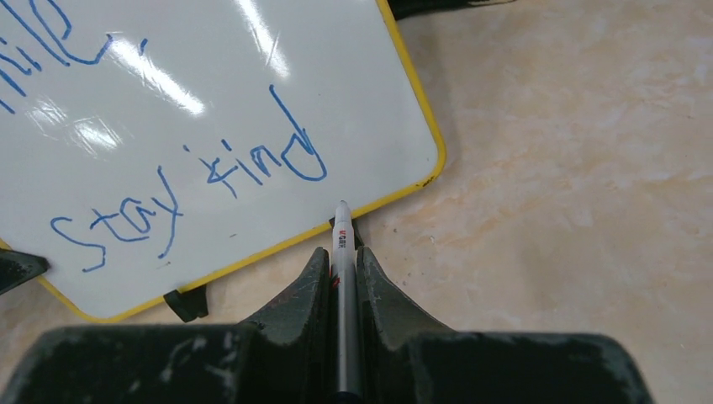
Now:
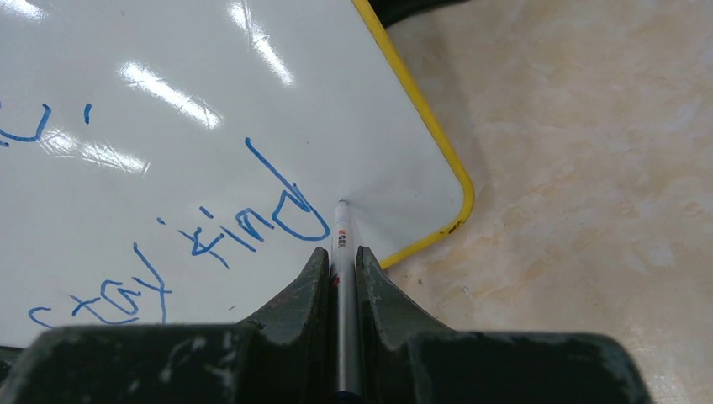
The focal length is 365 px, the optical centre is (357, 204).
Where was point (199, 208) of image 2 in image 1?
[221, 140]
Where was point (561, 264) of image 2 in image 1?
[509, 221]
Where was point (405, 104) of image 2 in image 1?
[400, 73]
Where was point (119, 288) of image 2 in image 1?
[138, 206]
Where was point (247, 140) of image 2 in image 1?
[271, 86]
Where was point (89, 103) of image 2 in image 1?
[146, 38]
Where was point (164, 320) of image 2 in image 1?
[171, 242]
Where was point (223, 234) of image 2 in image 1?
[237, 166]
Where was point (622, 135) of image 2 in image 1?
[567, 127]
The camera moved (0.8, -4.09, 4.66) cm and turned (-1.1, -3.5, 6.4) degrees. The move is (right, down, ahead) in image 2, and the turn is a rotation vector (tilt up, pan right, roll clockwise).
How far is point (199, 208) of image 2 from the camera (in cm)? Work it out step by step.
In image 1: (221, 140)
Lens distortion: small
Without the rotation = (221, 140) rotated by (1.1, 3.5, -6.4) degrees = (239, 148)
Shift in y = 148 - 208 = -60 px
Pixels from centre = 148 - 204 = -56 px
Depth = (focal length × move down - pixels from centre × move ahead) / shift = (365 × (-4.09) - (-56) × 4.66) / (-60) = (-1492.85 - (-260.96)) / (-60) = -1231.89 / (-60) = 20.5 cm
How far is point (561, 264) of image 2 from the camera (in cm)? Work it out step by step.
In image 1: (509, 221)
Lens distortion: small
Without the rotation = (509, 221) rotated by (1.1, 3.5, -6.4) degrees = (536, 196)
Shift in y = 196 - 264 = -68 px
Pixels from centre = 196 - 204 = -8 px
Depth = (focal length × move down - pixels from centre × move ahead) / shift = (365 × (-4.09) - (-8) × 4.66) / (-68) = (-1492.85 - (-37.28)) / (-68) = -1455.57 / (-68) = 21.4 cm
